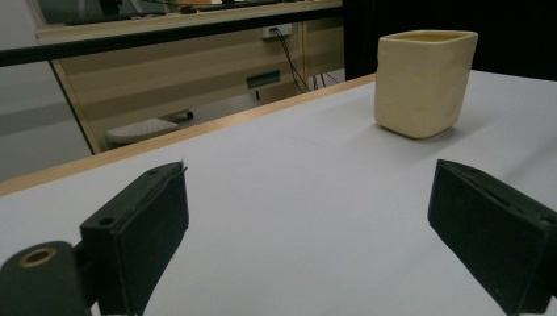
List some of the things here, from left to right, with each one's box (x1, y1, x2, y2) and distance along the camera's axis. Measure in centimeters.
1. white power outlet: [263, 24, 293, 38]; 148.9 cm
2. beige ceramic cup: [374, 30, 478, 138]; 29.4 cm

